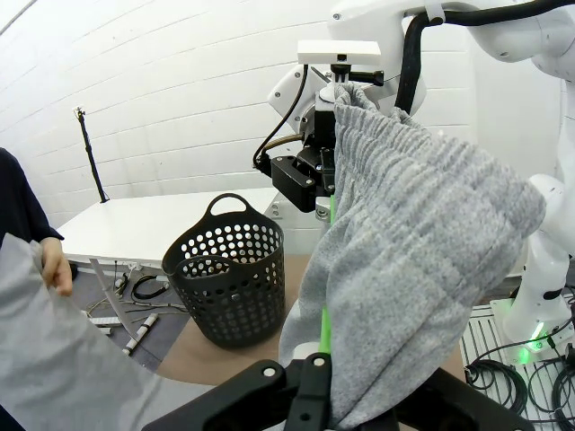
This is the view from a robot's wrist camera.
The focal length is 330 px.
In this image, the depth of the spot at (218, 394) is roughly 0.08 m.
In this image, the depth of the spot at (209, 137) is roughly 1.79 m.
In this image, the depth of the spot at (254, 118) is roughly 1.69 m.
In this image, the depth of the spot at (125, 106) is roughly 1.82 m.
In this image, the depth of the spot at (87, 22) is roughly 1.60 m.
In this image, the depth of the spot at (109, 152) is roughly 1.98 m.
